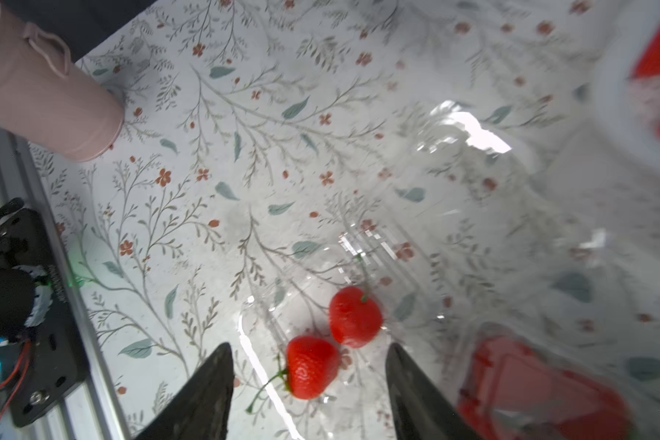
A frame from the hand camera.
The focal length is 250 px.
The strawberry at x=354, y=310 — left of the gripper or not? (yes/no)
No.
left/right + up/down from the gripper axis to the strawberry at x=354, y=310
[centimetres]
Move 2.9 cm to the right and 4.9 cm down.
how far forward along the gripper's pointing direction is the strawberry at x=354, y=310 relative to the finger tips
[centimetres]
About 7.0 cm along the axis.
